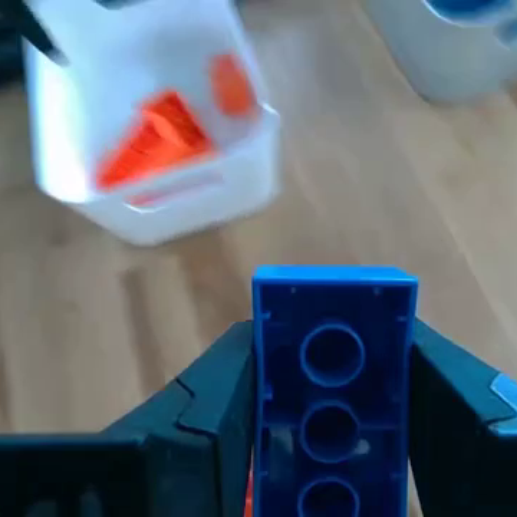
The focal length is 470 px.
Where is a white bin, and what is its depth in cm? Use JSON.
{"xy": [140, 48], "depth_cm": 38.6}
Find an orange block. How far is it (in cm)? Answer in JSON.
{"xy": [231, 88], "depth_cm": 33.6}
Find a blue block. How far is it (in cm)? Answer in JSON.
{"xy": [333, 316], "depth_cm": 9.0}
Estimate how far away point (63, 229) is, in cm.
34.4
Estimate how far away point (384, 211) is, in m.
0.314
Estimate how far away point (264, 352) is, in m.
0.091
